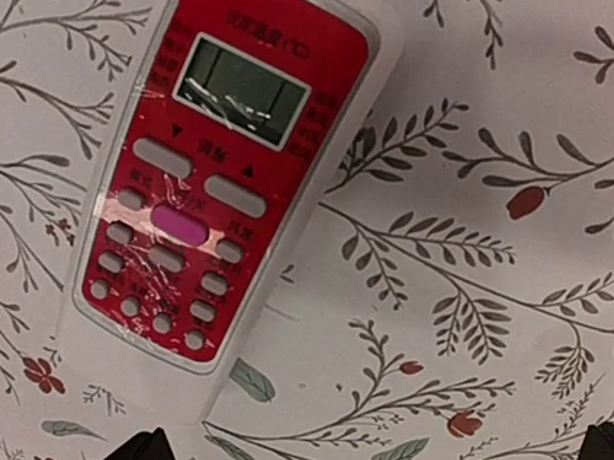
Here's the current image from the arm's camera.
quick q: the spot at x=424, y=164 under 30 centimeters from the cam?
yes
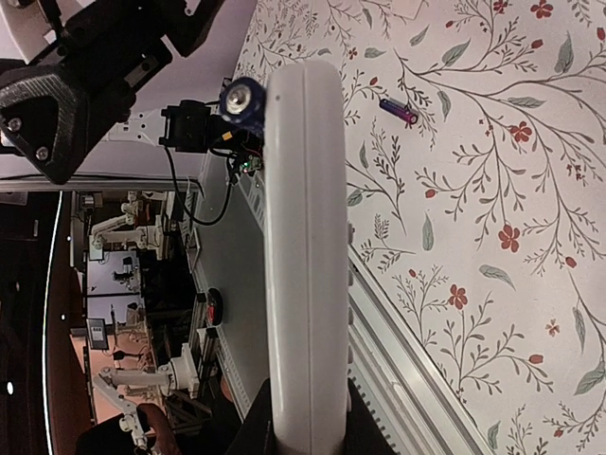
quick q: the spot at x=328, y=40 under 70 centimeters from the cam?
yes
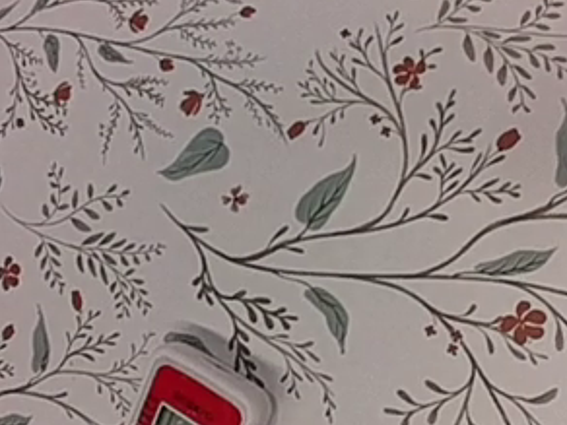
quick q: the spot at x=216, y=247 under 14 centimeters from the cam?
no
